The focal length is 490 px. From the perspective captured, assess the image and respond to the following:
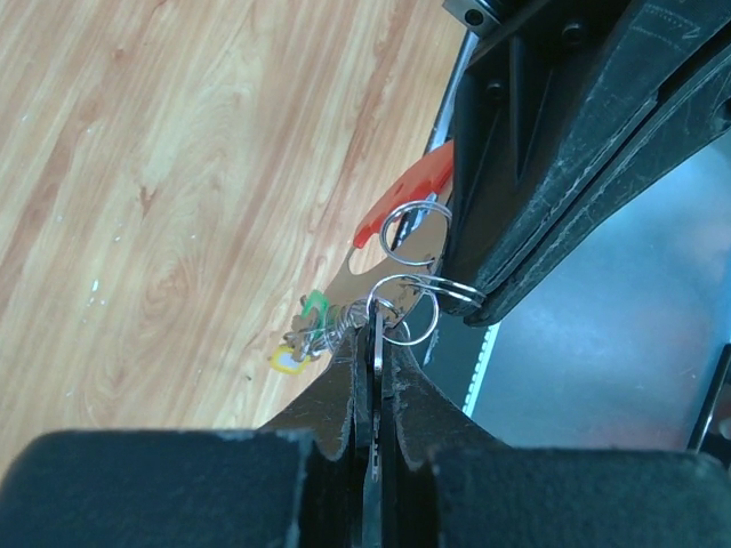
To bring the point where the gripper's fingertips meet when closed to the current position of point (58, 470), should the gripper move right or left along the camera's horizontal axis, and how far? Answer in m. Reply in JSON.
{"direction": "left", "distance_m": 0.023}

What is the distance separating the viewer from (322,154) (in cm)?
43.3

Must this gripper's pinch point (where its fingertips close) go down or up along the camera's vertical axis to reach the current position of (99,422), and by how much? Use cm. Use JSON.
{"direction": "down", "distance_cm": 9.2}

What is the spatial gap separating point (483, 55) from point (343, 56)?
0.33 metres

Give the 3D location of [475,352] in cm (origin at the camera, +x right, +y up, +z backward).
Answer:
(10.7, -7.6, -47.6)

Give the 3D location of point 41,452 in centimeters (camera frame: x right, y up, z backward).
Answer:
(-2.2, -1.2, -3.3)

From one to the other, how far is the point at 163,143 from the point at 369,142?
0.17 m

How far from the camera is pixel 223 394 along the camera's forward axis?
1.310 feet

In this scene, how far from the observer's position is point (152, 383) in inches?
15.02

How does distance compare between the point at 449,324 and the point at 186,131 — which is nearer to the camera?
the point at 186,131

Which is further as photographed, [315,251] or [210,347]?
[315,251]

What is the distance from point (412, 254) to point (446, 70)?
388 mm

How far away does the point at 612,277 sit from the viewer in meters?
0.54

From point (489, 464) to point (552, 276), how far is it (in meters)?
0.52

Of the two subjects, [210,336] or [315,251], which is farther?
[315,251]

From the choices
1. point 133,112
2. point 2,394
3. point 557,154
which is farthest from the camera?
point 133,112

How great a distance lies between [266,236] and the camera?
41.4 cm

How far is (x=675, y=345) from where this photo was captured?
1.880 ft

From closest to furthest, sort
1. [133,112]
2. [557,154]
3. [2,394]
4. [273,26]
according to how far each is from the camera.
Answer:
[557,154], [2,394], [133,112], [273,26]

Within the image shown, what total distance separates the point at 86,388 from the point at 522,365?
0.39 m

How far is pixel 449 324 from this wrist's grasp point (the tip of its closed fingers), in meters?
0.33

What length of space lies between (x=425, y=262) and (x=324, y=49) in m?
0.36

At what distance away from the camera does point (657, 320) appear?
1.851ft

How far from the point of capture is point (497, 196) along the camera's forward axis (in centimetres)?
13.3

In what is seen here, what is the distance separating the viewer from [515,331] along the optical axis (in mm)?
493

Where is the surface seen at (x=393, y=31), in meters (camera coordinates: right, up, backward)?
(0.027, 0.227, -0.461)

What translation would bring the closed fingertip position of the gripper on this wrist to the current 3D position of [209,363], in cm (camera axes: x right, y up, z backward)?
(-12.7, -5.3, -24.7)
